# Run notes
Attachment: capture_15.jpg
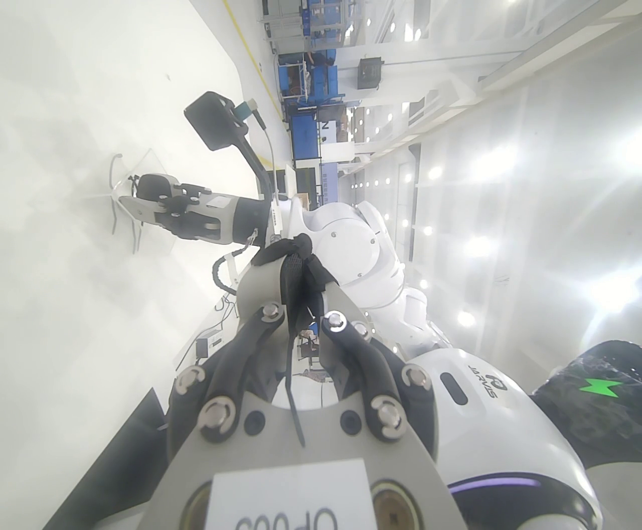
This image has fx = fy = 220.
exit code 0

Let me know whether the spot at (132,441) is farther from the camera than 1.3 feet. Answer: Yes.
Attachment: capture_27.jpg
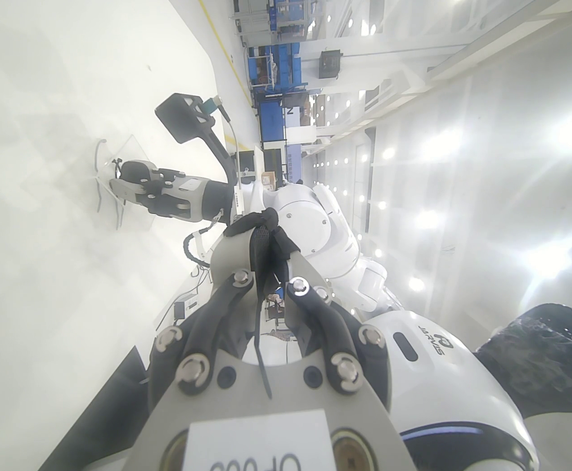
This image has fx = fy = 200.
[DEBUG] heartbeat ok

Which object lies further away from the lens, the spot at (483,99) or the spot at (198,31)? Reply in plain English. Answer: The spot at (483,99), by depth.
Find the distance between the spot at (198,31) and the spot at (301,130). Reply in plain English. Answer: ~13.3 feet
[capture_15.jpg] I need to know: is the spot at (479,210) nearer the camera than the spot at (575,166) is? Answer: No.
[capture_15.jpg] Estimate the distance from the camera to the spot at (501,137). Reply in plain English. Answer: Around 12.8 feet.
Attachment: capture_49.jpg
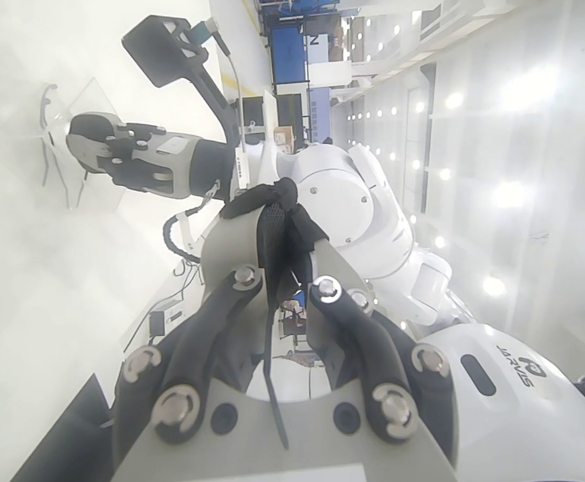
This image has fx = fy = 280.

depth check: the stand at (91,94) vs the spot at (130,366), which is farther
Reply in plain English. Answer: The stand at (91,94), I'd say.
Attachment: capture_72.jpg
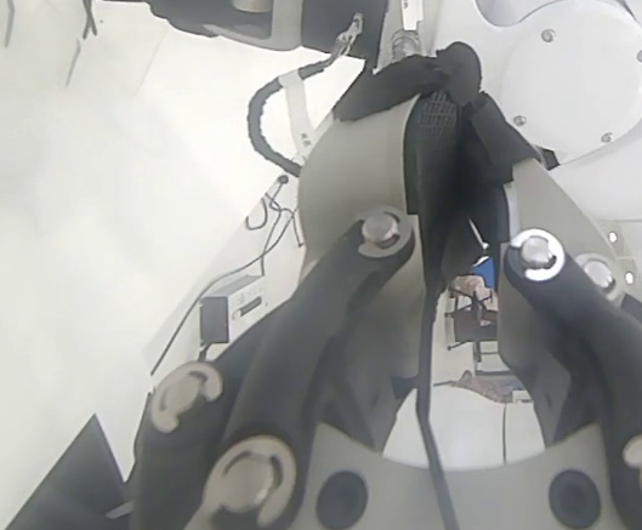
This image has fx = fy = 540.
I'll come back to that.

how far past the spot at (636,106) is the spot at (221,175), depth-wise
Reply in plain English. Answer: Roughly 0.9 feet.
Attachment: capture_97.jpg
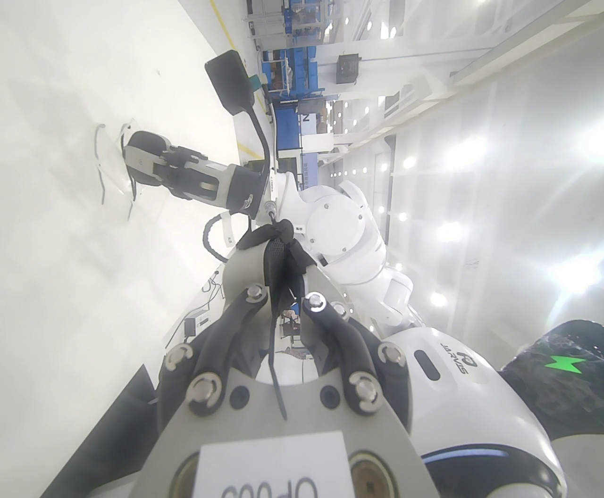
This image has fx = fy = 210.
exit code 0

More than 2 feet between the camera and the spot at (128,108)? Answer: No.
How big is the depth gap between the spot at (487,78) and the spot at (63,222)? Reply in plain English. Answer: The spot at (487,78) is farther by 11.0 feet.
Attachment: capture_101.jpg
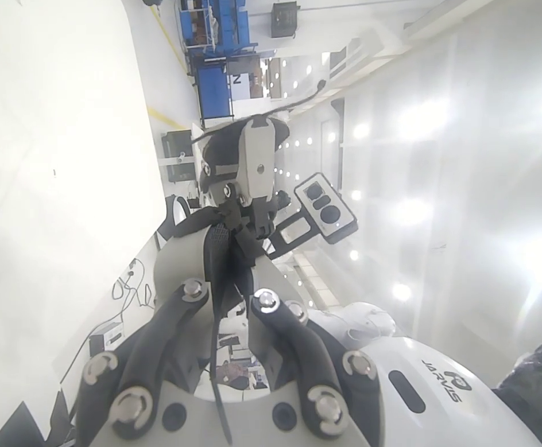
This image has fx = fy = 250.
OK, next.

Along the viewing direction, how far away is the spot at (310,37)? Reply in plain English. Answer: 16.7 feet.
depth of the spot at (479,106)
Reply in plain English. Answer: Looks like 12.8 feet.
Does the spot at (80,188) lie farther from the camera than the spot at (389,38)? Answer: No.
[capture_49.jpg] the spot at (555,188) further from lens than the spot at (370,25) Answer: No.
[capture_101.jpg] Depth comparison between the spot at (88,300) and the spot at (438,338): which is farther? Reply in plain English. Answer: My answer is the spot at (438,338).
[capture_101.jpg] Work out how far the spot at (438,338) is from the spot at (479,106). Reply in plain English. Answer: roughly 11.8 feet
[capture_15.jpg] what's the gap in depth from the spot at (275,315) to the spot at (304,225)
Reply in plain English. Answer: The spot at (304,225) sits 0.5 feet further back.
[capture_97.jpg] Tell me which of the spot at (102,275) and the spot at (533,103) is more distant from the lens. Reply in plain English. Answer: The spot at (533,103) is the more distant one.
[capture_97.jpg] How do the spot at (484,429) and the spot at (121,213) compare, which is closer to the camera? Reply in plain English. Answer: The spot at (121,213) is closer.
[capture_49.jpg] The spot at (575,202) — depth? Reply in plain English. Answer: It's 11.8 feet away.
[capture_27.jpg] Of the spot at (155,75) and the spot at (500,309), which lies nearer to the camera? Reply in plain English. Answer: The spot at (155,75) is closest.
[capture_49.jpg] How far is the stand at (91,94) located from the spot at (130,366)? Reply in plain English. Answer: 1.2 feet or so.
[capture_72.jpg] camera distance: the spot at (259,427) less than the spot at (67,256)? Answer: Yes.
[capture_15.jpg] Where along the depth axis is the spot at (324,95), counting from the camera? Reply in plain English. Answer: It's about 16.7 feet away.
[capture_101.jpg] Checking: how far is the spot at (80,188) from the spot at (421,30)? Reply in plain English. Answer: It comes to 18.2 feet.
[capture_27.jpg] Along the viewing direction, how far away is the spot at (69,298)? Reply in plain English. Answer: Depth: 0.7 feet.
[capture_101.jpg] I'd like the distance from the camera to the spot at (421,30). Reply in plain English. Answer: Close to 14.4 feet.
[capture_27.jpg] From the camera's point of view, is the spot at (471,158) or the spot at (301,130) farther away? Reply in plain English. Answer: My answer is the spot at (301,130).
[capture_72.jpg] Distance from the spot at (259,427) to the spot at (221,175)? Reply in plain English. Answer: About 1.4 feet, straight-line.
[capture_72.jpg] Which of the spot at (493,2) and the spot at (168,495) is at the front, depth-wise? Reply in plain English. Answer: The spot at (168,495), I think.
